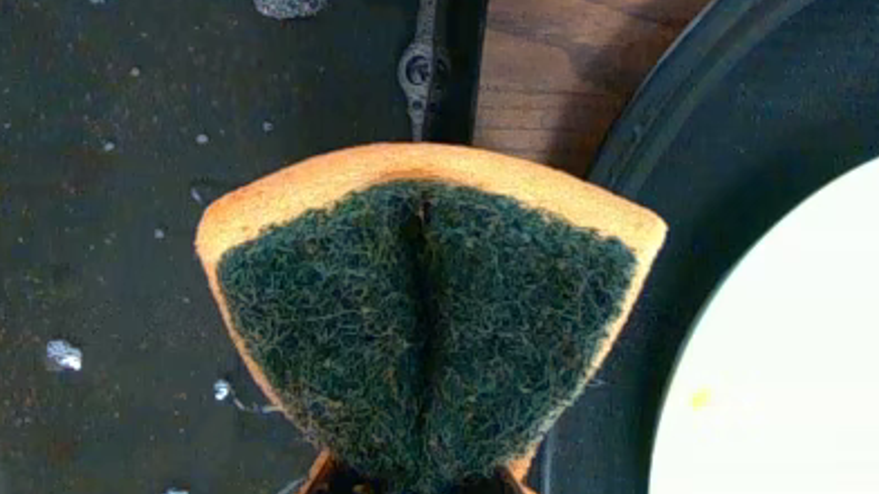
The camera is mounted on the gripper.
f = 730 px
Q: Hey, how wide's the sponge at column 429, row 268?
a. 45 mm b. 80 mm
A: a
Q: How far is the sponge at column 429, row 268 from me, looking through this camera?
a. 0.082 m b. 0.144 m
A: a
